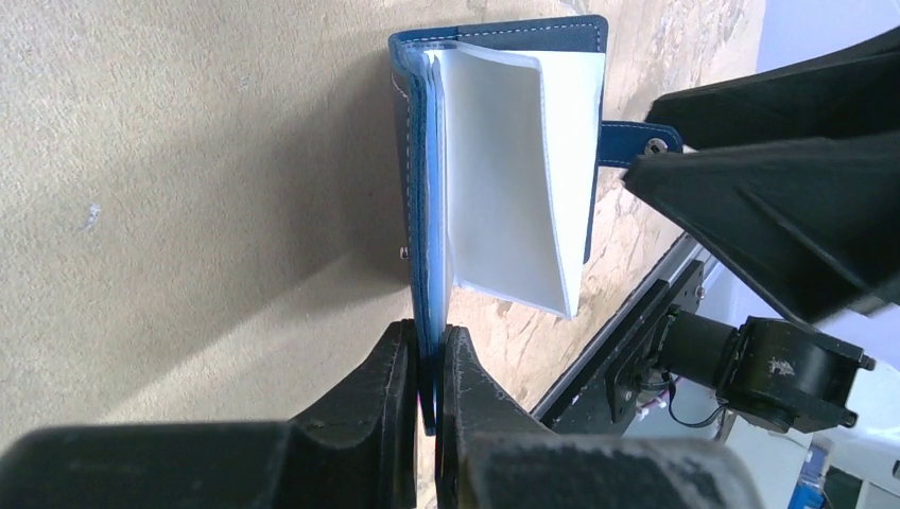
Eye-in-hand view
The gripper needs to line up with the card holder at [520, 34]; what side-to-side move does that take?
right by 0.030 m
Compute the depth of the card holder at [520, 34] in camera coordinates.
0.155 m
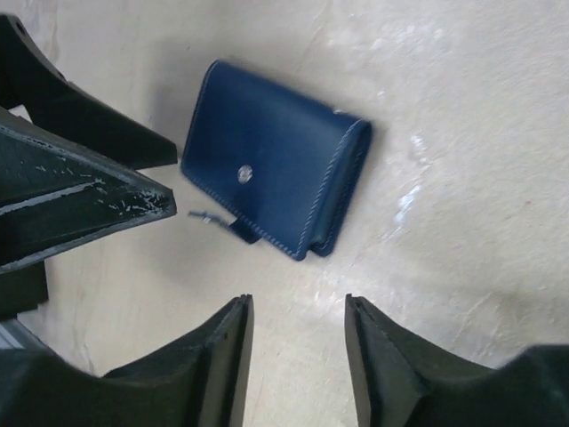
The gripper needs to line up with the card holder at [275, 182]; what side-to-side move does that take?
left by 0.013 m
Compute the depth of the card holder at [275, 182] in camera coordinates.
0.197 m
